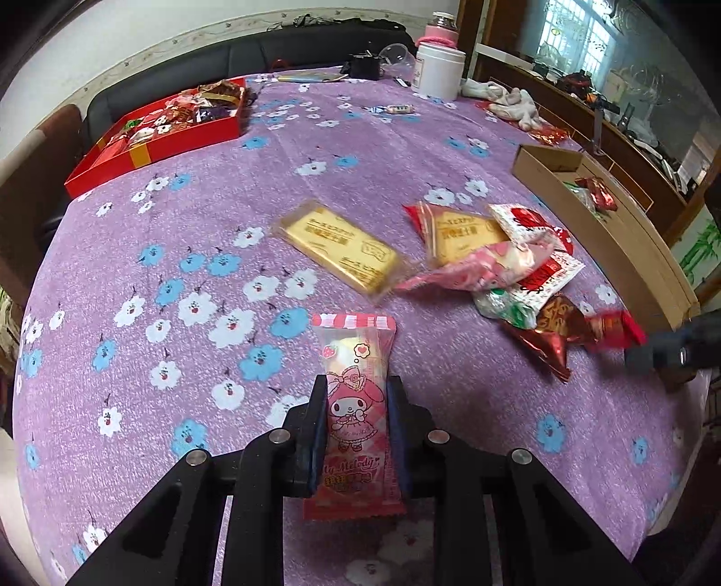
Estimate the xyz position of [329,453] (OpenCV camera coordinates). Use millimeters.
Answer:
(-11, 58, 101)

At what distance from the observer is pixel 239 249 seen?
16.9 cm

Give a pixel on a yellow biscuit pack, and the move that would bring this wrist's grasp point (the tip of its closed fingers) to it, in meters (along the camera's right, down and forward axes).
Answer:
(342,248), offset (-0.008, -0.071, 0.031)

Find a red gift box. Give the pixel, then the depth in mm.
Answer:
[157,131], 230 mm

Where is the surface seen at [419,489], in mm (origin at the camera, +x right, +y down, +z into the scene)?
(18, 51, 65)

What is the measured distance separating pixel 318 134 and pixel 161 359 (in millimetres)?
262

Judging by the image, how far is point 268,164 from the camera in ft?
0.73

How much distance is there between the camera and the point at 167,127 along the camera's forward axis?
234 mm

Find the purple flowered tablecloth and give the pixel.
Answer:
(180, 252)

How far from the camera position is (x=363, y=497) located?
3.69 inches

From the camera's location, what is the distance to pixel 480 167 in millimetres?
229

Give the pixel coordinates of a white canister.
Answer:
(439,70)

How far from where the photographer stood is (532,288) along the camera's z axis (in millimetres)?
136

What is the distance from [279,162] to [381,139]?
0.11 meters

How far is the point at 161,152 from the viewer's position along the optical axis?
8.92 inches

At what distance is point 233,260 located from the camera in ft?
0.54

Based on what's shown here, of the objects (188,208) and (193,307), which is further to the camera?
(188,208)

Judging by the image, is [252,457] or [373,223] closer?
[252,457]

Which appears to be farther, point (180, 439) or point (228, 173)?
point (228, 173)

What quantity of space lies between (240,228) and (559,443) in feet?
0.82

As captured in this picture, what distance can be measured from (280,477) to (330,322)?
8.2cm
